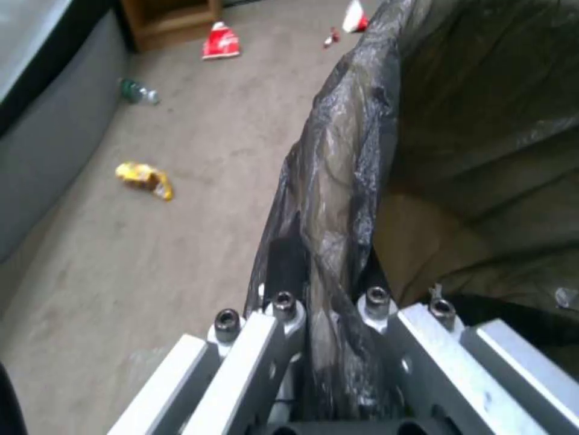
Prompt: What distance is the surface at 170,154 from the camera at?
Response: Around 913 mm

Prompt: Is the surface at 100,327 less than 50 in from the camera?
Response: Yes

